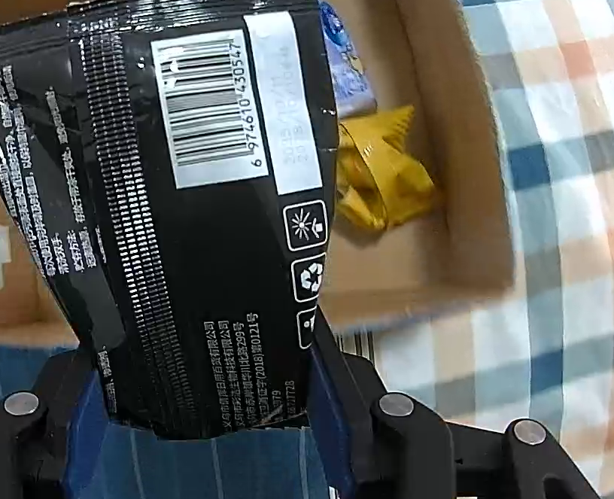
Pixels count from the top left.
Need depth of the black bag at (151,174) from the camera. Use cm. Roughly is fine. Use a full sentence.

The black bag at (151,174) appears at a camera distance of 8 cm.

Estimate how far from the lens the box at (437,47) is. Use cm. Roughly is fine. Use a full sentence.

Looking through the camera, the box at (437,47) is about 26 cm away.

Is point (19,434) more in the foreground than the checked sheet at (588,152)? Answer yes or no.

Yes.

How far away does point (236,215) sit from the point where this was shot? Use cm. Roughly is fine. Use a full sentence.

In this image, the depth of point (236,215) is roughly 8 cm.

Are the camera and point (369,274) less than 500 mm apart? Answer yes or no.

Yes.

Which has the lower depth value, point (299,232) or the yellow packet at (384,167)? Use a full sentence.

In this photo, of point (299,232) and the yellow packet at (384,167), the one closer to the camera is point (299,232).

